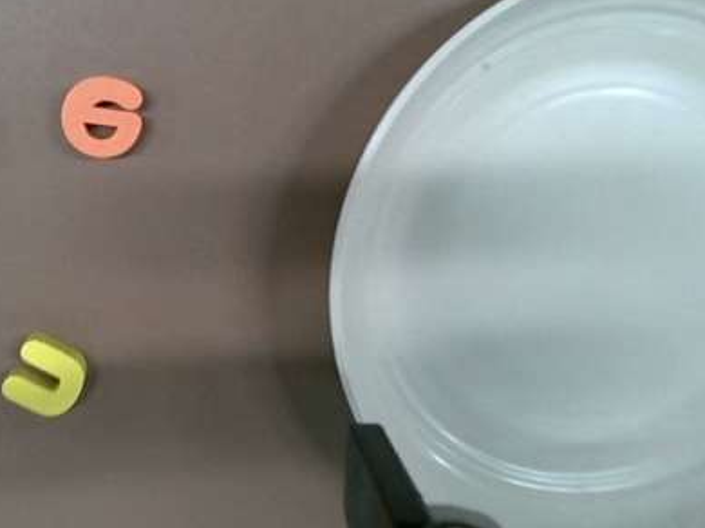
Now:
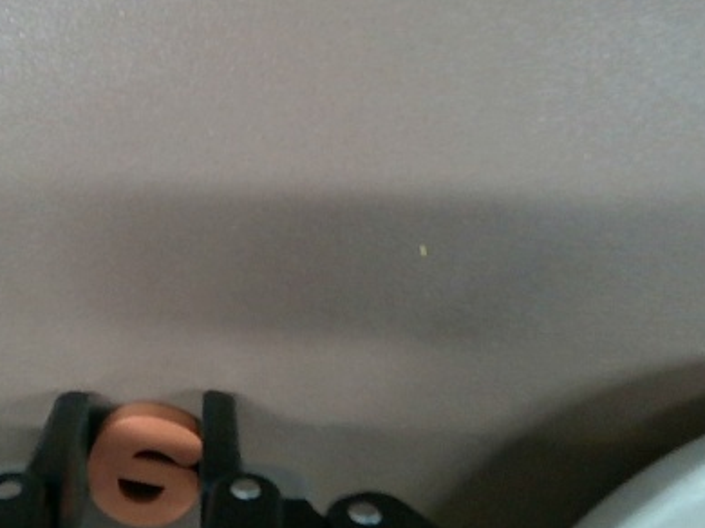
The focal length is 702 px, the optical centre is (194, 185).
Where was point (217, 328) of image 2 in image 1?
[142, 12]
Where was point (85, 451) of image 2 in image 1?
[61, 105]
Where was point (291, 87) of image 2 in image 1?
out of view
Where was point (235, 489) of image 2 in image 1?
on the gripper
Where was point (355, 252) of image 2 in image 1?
out of view
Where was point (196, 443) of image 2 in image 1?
[137, 94]
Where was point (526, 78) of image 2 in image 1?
out of view
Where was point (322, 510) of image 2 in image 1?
on the gripper
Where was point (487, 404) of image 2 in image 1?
[338, 44]
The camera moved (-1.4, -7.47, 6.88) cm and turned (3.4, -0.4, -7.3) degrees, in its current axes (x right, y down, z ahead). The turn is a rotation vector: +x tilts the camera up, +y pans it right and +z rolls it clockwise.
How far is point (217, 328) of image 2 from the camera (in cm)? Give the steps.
Same point in image 1: (142, 12)
Lens distortion: small
With the camera's turn undone = (142, 12) rotated by (-3.4, 0.4, 7.3) degrees = (167, 51)
Shift in y = 51 − 328 = -277 px
Pixels from centre = 51 − 185 = -134 px
Depth = (focal length × move down − pixels from centre × move ahead) ÷ shift = (702 × (-7.47) − (-134) × 6.88) ÷ (-277) = (-5243.94 − (-921.92)) ÷ (-277) = -4322.02 ÷ (-277) = 15.6 cm
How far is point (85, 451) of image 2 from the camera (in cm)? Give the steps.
Same point in image 1: (61, 105)
Lens distortion: small
With the camera's turn undone = (61, 105) rotated by (-3.4, 0.4, 7.3) degrees = (75, 131)
Shift in y = 131 − 451 = -320 px
Pixels from centre = 131 − 185 = -54 px
Depth = (focal length × move down − pixels from centre × move ahead) ÷ shift = (702 × (-7.47) − (-54) × 6.88) ÷ (-320) = (-5243.94 − (-371.52)) ÷ (-320) = -4872.42 ÷ (-320) = 15.2 cm
